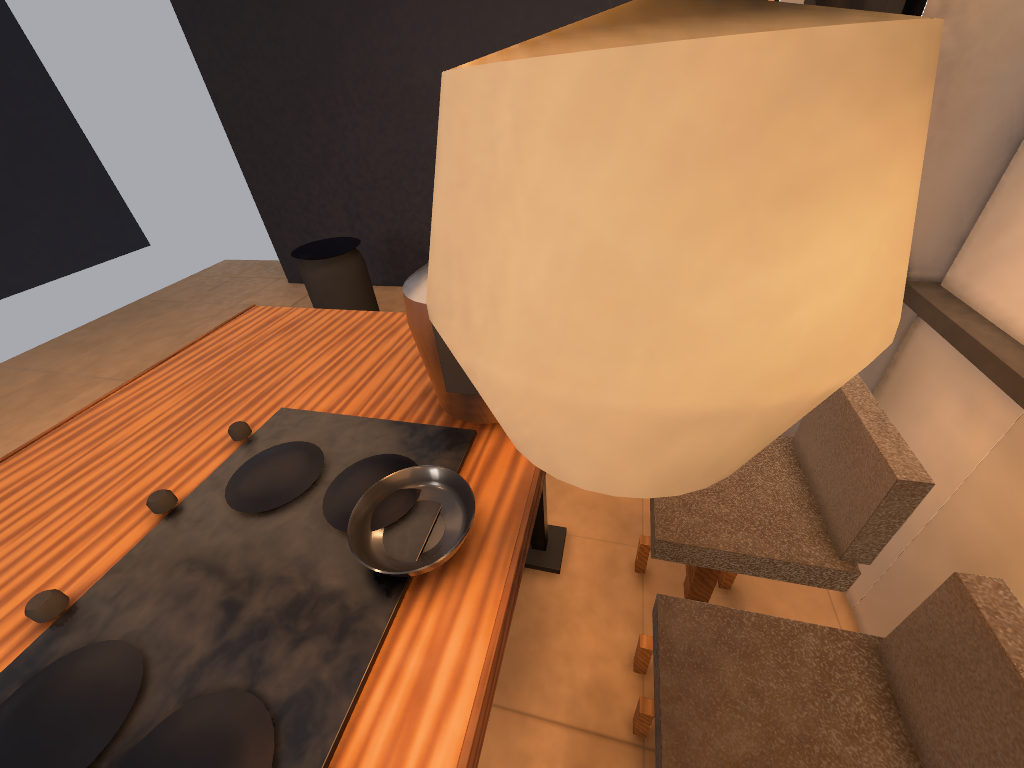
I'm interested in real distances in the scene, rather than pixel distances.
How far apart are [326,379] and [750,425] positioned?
3.057 ft

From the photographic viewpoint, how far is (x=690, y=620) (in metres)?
0.711

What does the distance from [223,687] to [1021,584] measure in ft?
4.496

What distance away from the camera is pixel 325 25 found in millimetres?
2753

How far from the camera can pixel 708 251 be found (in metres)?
0.186

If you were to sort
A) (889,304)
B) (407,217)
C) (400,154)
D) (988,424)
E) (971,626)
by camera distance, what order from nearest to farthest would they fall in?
(889,304) → (971,626) → (988,424) → (400,154) → (407,217)

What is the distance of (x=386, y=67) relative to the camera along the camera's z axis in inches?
110.71

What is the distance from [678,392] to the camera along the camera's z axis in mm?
212

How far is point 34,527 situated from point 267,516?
1.338ft

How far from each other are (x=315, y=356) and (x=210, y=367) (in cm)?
27.0

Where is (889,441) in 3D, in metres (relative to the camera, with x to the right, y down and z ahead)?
(0.643, 0.098, 0.700)

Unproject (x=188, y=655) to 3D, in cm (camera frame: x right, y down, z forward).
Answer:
(-38.6, 32.4, 49.0)

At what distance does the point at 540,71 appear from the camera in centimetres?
18.3

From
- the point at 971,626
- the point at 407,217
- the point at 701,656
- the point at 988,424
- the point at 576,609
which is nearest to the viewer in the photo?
the point at 971,626

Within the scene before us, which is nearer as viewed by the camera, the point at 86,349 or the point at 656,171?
the point at 656,171

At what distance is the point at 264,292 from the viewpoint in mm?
3981

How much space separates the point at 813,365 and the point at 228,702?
622mm

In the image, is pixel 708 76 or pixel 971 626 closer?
pixel 708 76

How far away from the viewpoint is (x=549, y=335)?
8.77 inches

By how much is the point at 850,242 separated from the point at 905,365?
4.558 ft

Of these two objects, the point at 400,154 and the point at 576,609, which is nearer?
the point at 576,609

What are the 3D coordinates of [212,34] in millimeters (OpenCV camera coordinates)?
(-2150, -2509, 2952)

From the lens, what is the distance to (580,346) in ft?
0.711
